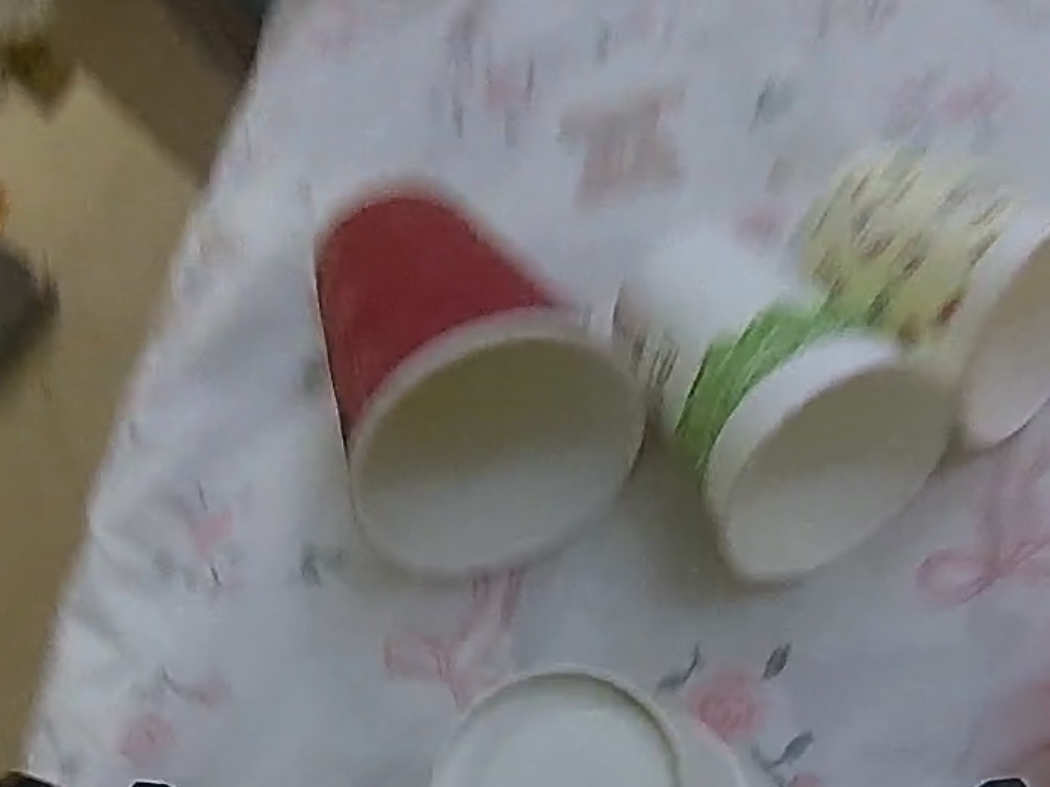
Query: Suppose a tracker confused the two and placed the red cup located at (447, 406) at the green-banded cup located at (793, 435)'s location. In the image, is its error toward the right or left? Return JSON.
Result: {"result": "right"}
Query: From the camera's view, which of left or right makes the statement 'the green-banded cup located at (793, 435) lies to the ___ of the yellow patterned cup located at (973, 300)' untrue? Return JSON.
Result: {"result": "right"}
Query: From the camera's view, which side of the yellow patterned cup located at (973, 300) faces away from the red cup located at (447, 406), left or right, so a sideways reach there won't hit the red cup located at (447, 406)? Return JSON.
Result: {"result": "right"}
